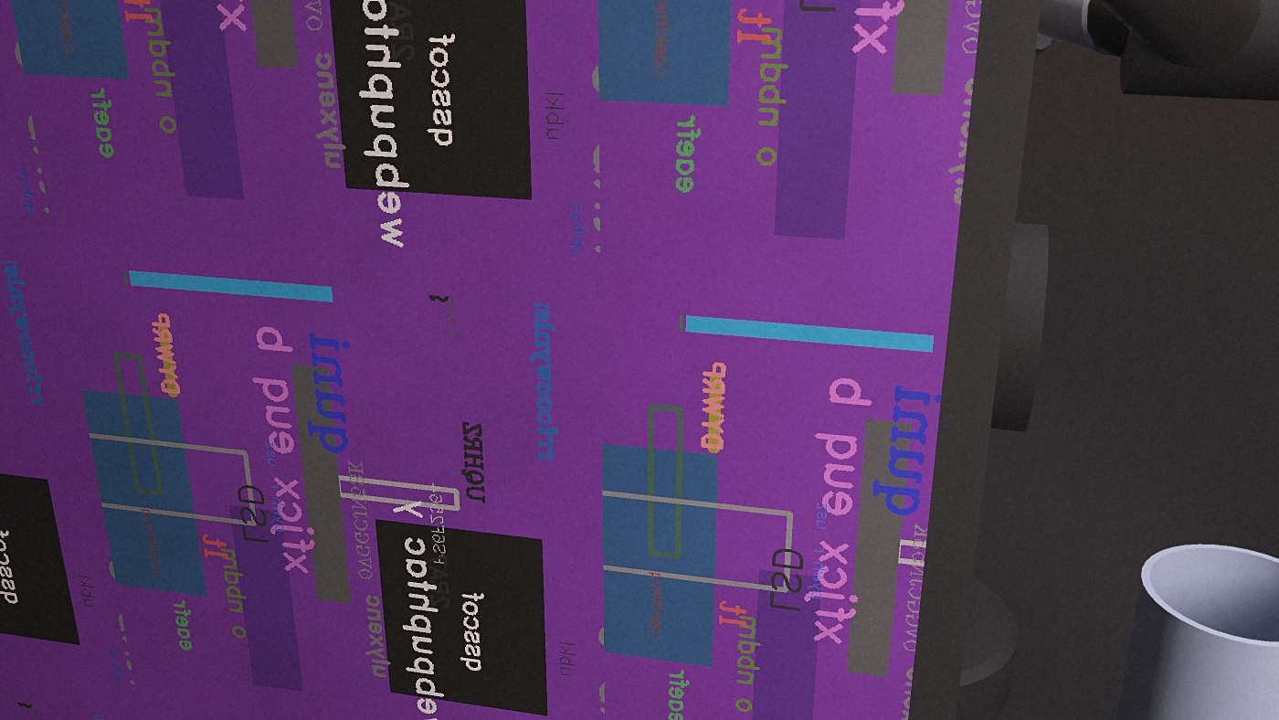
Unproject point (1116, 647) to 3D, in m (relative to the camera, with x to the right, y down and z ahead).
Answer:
(0.229, 0.138, 0.600)

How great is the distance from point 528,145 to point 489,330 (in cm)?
3.7

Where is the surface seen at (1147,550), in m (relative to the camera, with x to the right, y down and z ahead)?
(0.278, 0.104, 0.684)

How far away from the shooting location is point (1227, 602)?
1.668 feet

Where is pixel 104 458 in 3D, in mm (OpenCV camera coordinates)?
(-115, 21, 268)

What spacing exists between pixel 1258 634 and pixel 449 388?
403 millimetres

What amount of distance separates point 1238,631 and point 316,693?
0.394m

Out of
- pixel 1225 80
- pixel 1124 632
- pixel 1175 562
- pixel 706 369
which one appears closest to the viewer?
pixel 706 369

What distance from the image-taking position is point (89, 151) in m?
0.241

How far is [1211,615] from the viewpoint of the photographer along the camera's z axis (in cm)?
51.3

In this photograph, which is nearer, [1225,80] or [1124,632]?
[1124,632]

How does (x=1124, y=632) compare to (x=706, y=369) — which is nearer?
(x=706, y=369)

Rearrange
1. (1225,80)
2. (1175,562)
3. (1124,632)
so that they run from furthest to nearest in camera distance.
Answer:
1. (1225,80)
2. (1124,632)
3. (1175,562)

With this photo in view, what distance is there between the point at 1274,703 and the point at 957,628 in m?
0.279

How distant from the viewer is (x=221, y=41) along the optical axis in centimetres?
22.6

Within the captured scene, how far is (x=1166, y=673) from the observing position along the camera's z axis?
0.466 metres

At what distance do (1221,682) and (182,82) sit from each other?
1.324ft

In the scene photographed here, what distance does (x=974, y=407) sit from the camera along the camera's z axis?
22.0 cm

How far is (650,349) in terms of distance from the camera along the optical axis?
23.0 centimetres

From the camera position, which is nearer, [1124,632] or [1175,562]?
[1175,562]

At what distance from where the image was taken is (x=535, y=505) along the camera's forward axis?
0.248 meters

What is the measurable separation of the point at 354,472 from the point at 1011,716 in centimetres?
39.5

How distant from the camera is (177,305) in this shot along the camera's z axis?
0.818 feet
